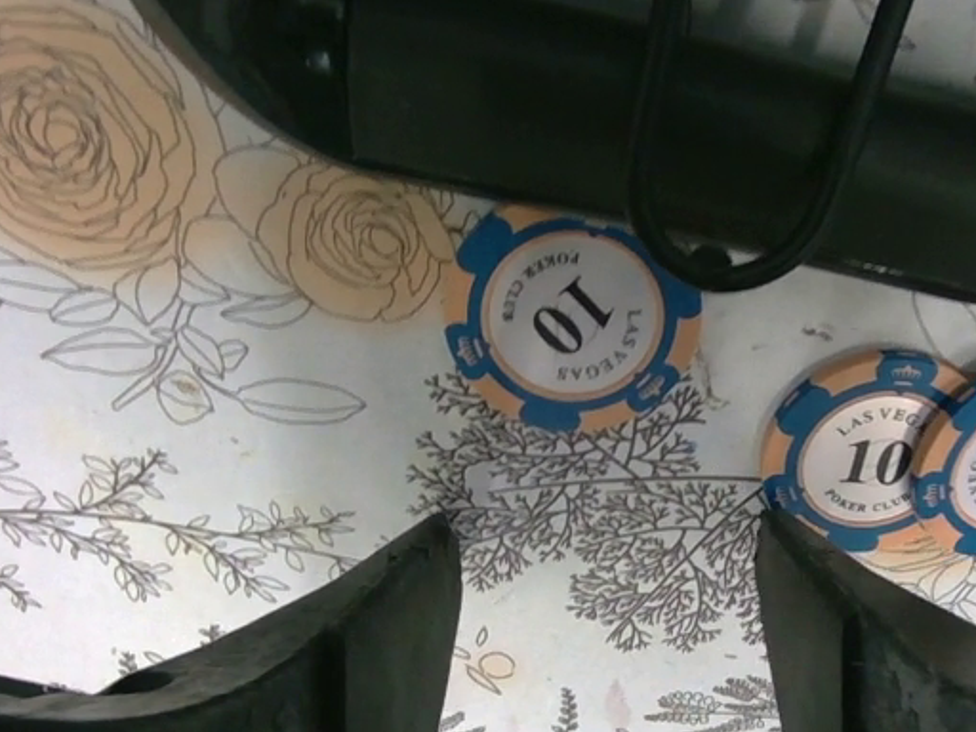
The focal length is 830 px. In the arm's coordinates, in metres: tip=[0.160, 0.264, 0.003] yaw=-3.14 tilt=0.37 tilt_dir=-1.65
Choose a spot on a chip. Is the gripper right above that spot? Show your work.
Chip: pixel (572, 323)
Where the gripper would land: (607, 523)
Offset right in the picture ≈ -0.006 m
Offset up in the picture ≈ 0.039 m
Picture right, in the arm's axes = (cos(yaw), sin(yaw)) = (cos(-3.14), sin(-3.14)) = (-1.000, -0.002)
Picture up, in the arm's axes = (-sin(yaw), cos(yaw)) = (0.002, -1.000)
Move = offset right × picture right + offset up × picture up = -0.006 × (-1.000, -0.002) + 0.039 × (0.002, -1.000) = (0.006, -0.039) m
New position = tip + move = (0.160, 0.264) + (0.006, -0.039) = (0.166, 0.225) m
Length of the move = √(0.006² + (-0.039)²) = 0.039 m
Lined up (within 0.02 m)? 0.039 ≥ 0.02, so no
